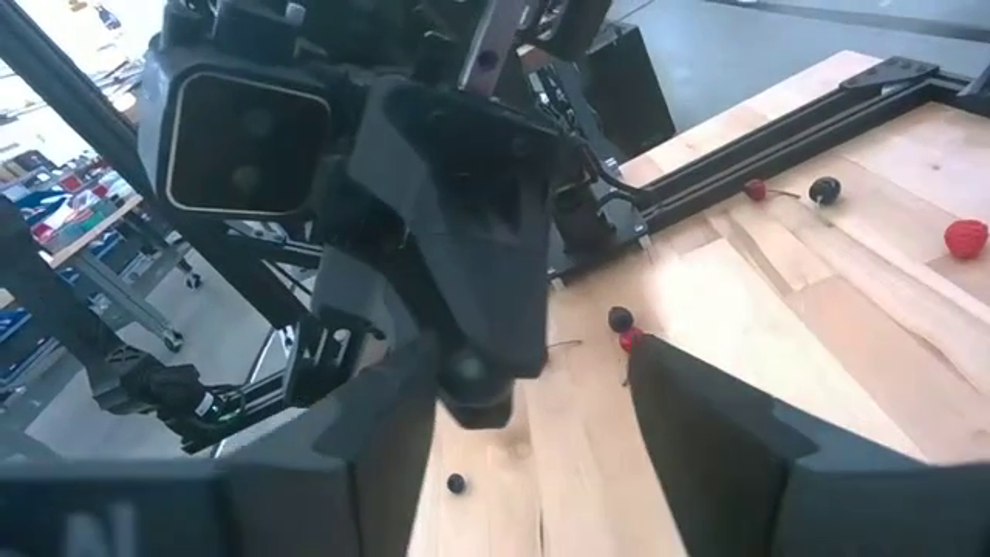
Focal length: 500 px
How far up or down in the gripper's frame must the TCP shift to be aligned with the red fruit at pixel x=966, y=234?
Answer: 4.0 centimetres down
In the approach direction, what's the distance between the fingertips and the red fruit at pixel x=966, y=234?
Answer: 24.3 centimetres
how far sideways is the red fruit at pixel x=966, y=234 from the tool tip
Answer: 32.2 centimetres right
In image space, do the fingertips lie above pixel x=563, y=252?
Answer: no
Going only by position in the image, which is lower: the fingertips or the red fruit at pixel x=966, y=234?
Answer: the fingertips
